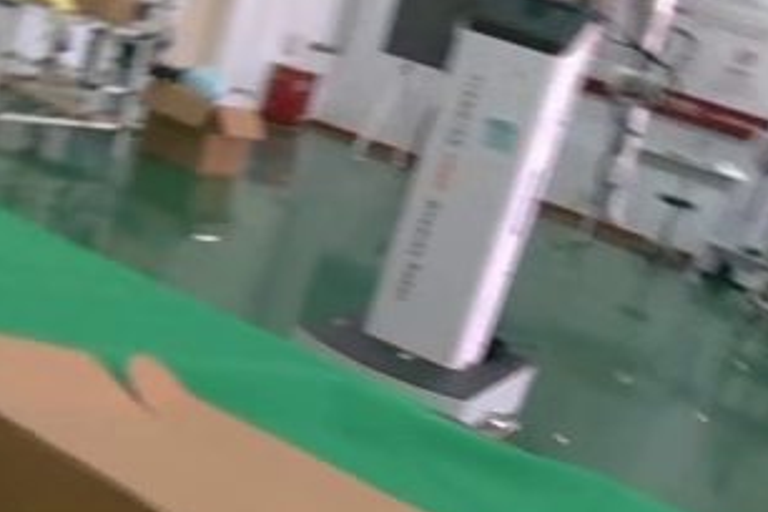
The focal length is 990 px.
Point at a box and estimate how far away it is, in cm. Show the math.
Pixel: (197, 134)
Opposite edges: (150, 118), (251, 147)
Span in the image = √((251 - 150)² + (147 - 118)²) = 105 px
Real span ≈ 58.7 cm
Depth = focal length × real span / span in the image = 990 × 58.7 / 105 = 553.5 cm
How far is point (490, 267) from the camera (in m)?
2.52
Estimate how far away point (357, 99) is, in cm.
695.2
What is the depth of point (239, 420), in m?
0.67
